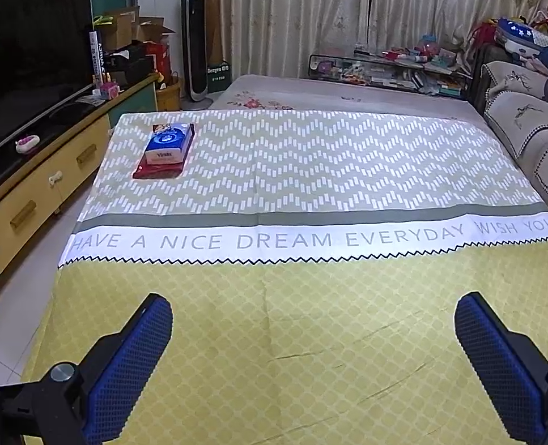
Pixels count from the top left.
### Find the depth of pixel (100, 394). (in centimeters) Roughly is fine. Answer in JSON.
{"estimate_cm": 7}

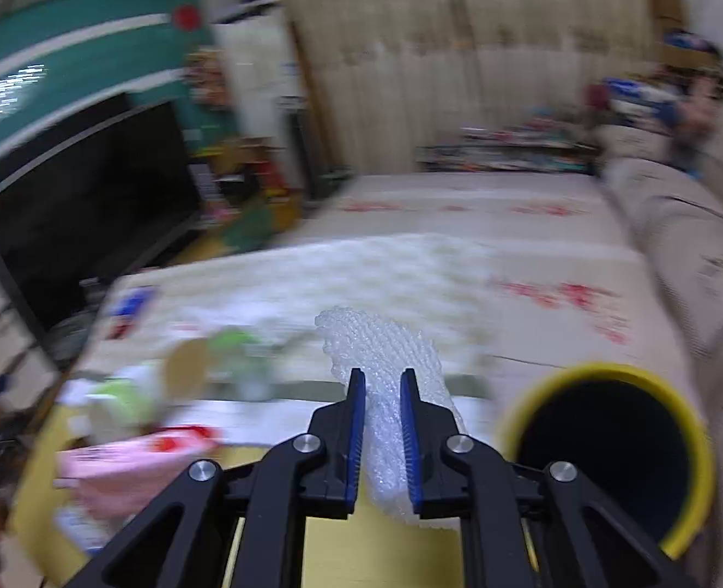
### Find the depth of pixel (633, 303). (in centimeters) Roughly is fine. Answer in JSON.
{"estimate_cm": 90}

